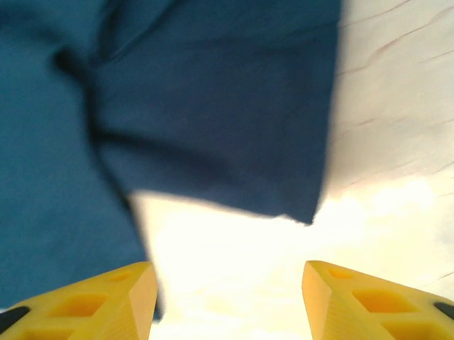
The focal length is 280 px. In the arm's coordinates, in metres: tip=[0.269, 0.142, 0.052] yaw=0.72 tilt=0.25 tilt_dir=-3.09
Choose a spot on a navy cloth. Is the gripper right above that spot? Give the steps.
Navy cloth: at (193, 98)
Spot straight below the gripper: (245, 216)
Gap right in the image ≈ -0.023 m
Gap up in the image ≈ 0.055 m
Image right, in the arm's axes = (cos(yaw), sin(yaw)) = (cos(0.72), sin(0.72)) = (0.752, 0.659)
Image up, in the arm's axes = (-sin(yaw), cos(yaw)) = (-0.659, 0.752)
Move = gap right * image right + gap up * image up = -0.023 * (0.752, 0.659) + 0.055 * (-0.659, 0.752) = (-0.054, 0.026) m
New position = tip + move = (0.269, 0.142) + (-0.054, 0.026) = (0.215, 0.168) m
Distance to move = sqrt((-0.054)^2 + 0.026^2) = 0.060 m
Lined up (within 0.02 m)? 0.060 >= 0.02, so no
